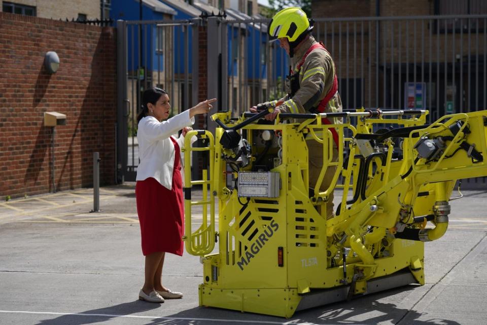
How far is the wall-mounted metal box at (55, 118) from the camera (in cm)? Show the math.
Edge pixels: (43, 118), (66, 118)
True size ≈ 40.9 cm
Apparent size = 66 - 43 = 23 px
Focal length ≈ 850 px
Distance from the camera = focal length × true size / apparent size = 850 × 40.9 / 23 = 1511.5 cm
